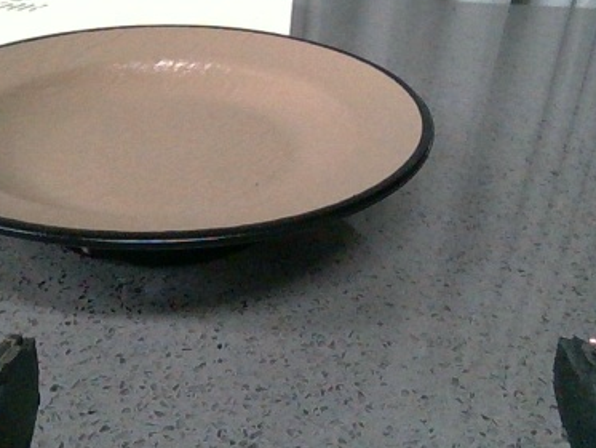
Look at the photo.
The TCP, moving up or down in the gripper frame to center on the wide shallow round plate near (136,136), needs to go 2.1 inches down.
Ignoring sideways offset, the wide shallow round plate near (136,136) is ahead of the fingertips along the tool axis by 8.2 inches.
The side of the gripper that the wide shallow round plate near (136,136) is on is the left.
